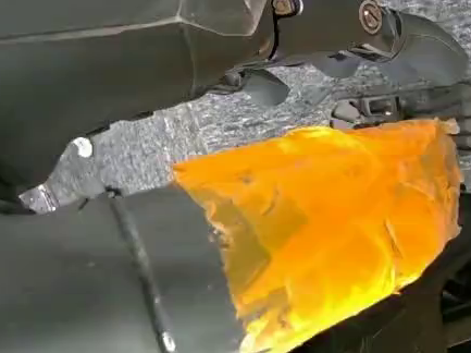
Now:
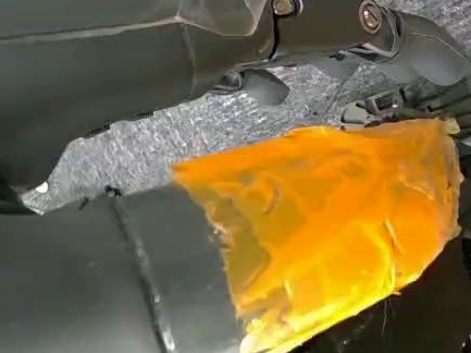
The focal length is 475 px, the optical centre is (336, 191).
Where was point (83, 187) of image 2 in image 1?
hidden
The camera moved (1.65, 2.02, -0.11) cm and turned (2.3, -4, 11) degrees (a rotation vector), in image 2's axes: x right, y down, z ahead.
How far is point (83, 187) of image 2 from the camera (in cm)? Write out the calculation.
Same point in image 1: hidden, so can't triangulate
Estimated depth ≈ 101.7 cm
